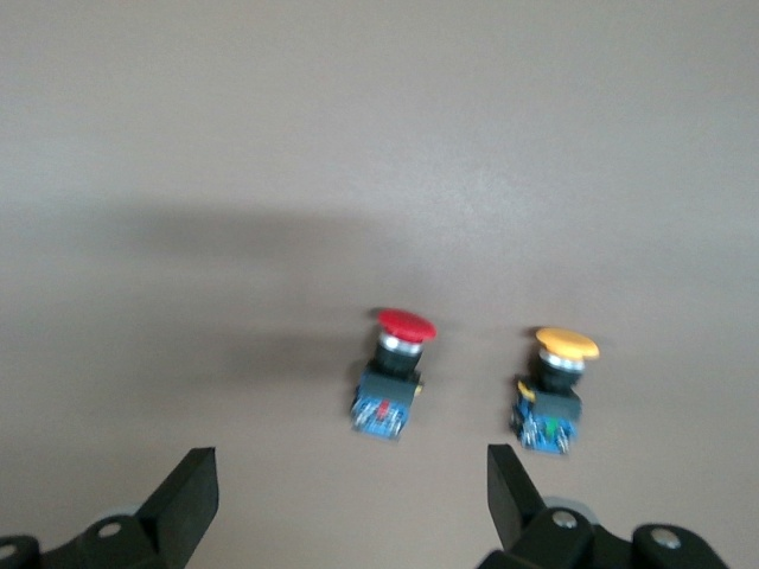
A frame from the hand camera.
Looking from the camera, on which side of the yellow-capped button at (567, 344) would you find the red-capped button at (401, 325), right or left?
left
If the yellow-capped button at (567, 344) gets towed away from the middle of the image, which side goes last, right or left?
left
